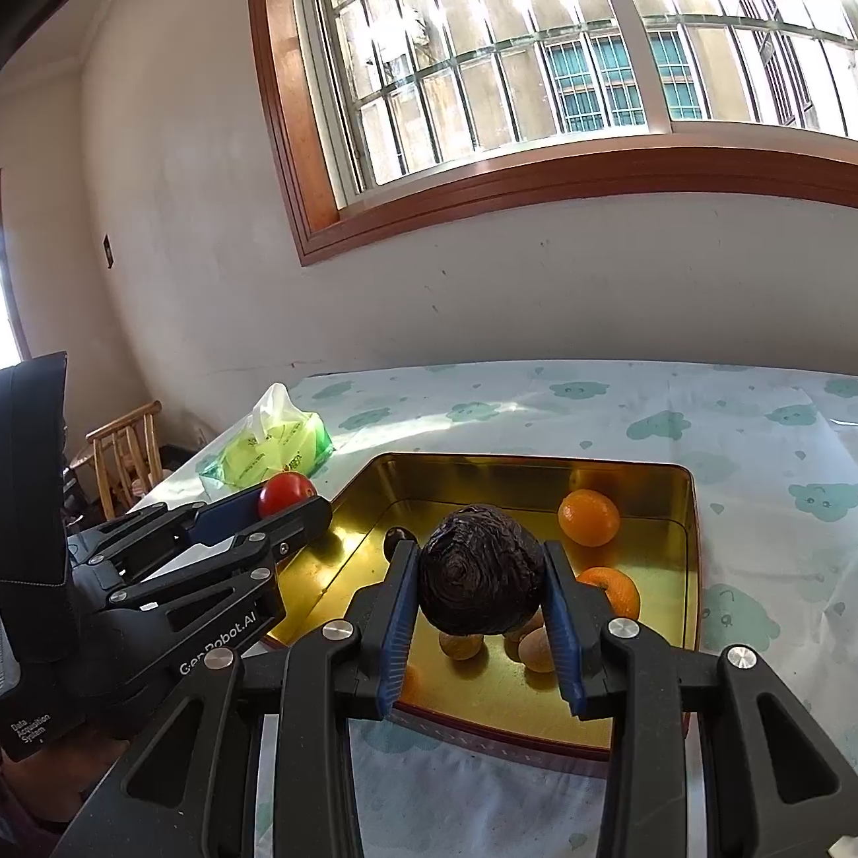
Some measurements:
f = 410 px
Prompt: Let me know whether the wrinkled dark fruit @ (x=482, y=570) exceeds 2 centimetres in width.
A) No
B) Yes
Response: B)

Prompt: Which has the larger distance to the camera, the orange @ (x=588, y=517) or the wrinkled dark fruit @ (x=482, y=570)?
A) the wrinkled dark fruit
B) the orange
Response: B)

